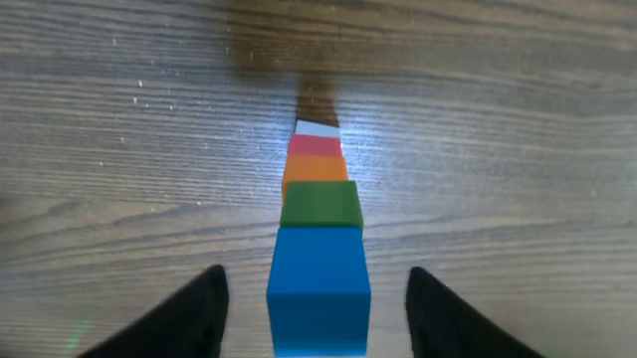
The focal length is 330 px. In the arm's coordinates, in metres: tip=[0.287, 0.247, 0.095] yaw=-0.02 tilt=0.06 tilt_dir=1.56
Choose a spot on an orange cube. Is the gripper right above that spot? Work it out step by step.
Orange cube: at (317, 169)
Where the gripper would land: (318, 282)
Gap right in the picture ~ -0.001 m
Gap up in the picture ~ 0.016 m
Picture right, in the arm's axes = (cos(yaw), sin(yaw)) = (cos(-0.02), sin(-0.02)) = (1.000, -0.020)
Picture up, in the arm's axes = (-sin(yaw), cos(yaw)) = (0.020, 1.000)
Move = gap right * picture right + gap up * picture up = -0.001 * (1.000, -0.020) + 0.016 * (0.020, 1.000) = (-0.001, 0.016) m
New position = tip + move = (0.287, 0.247) + (-0.001, 0.016) = (0.286, 0.263) m
Length of the move = sqrt((-0.001)**2 + 0.016**2) = 0.016 m
Lined up (within 0.02 m)? 0.016 < 0.02, so yes
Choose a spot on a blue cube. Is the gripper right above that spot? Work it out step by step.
Blue cube: at (318, 289)
Where the gripper would land: (318, 282)
Gap right in the picture ~ 0.000 m
Gap up in the picture ~ 0.008 m (as if seen from straight overhead; perspective puts the point's pixel below the landing spot)
Picture right, in the arm's axes = (cos(yaw), sin(yaw)) = (cos(-0.02), sin(-0.02)) = (1.000, -0.020)
Picture up, in the arm's axes = (-sin(yaw), cos(yaw)) = (0.020, 1.000)
Move = gap right * picture right + gap up * picture up = 0.000 * (1.000, -0.020) + 0.008 * (0.020, 1.000) = (0.000, 0.008) m
New position = tip + move = (0.287, 0.247) + (0.000, 0.008) = (0.287, 0.255) m
Length of the move = sqrt(0.000**2 + 0.008**2) = 0.008 m
Lined up (within 0.02 m)? 0.008 < 0.02, so yes
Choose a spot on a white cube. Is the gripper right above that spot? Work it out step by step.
White cube: at (318, 129)
Where the gripper would land: (318, 282)
Gap right in the picture ~ -0.001 m
Gap up in the picture ~ 0.018 m
Picture right, in the arm's axes = (cos(yaw), sin(yaw)) = (cos(-0.02), sin(-0.02)) = (1.000, -0.020)
Picture up, in the arm's axes = (-sin(yaw), cos(yaw)) = (0.020, 1.000)
Move = gap right * picture right + gap up * picture up = -0.001 * (1.000, -0.020) + 0.018 * (0.020, 1.000) = (-0.001, 0.018) m
New position = tip + move = (0.287, 0.247) + (-0.001, 0.018) = (0.286, 0.265) m
Length of the move = sqrt((-0.001)**2 + 0.018**2) = 0.018 m
Lined up (within 0.02 m)? 0.018 < 0.02, so yes
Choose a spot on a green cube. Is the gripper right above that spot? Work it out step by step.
Green cube: at (320, 205)
Where the gripper would land: (318, 282)
Gap right in the picture ~ 0.001 m
Gap up in the picture ~ 0.015 m
Picture right, in the arm's axes = (cos(yaw), sin(yaw)) = (cos(-0.02), sin(-0.02)) = (1.000, -0.020)
Picture up, in the arm's axes = (-sin(yaw), cos(yaw)) = (0.020, 1.000)
Move = gap right * picture right + gap up * picture up = 0.001 * (1.000, -0.020) + 0.015 * (0.020, 1.000) = (0.001, 0.015) m
New position = tip + move = (0.287, 0.247) + (0.001, 0.015) = (0.288, 0.262) m
Length of the move = sqrt(0.001**2 + 0.015**2) = 0.015 m
Lined up (within 0.02 m)? 0.015 < 0.02, so yes
